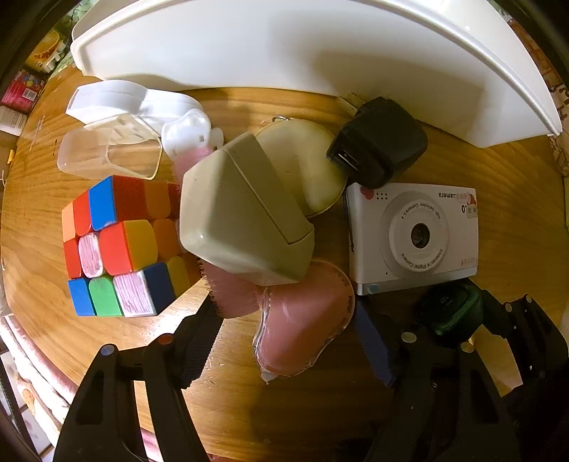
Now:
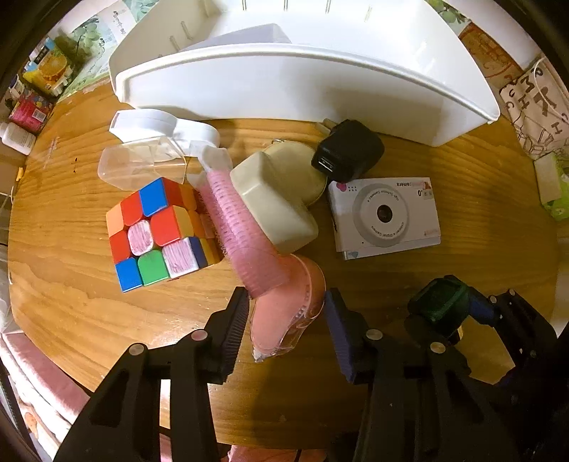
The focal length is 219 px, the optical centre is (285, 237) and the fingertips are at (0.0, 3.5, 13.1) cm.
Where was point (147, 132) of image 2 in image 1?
[107, 111]
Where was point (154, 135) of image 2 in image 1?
[117, 114]
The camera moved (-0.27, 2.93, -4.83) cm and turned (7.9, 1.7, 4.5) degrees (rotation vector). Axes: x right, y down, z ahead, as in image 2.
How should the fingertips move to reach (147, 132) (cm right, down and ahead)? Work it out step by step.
Match in image 1: (107, 111)
Lens distortion: too large to triangulate
Estimated depth ~ 13.7 cm
Right of the camera ~ -11.2 cm
Down from the camera ~ -8.5 cm
Offset = (right, down, depth) - fingertips = (-11.2, -8.5, 13.7) - (0.0, 3.5, 13.1) = (-11.2, -12.0, 0.6) cm
Between the fingers? no
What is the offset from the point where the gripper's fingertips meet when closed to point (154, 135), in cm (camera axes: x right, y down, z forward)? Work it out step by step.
Match in image 1: (117, 114)
Lens distortion: too large to triangulate
Estimated depth ~ 14.2 cm
Right of the camera ~ -10.7 cm
Down from the camera ~ -8.3 cm
Offset = (right, down, depth) - fingertips = (-10.7, -8.3, 14.2) - (0.0, 3.5, 13.1) = (-10.7, -11.8, 1.1) cm
Between the fingers? no
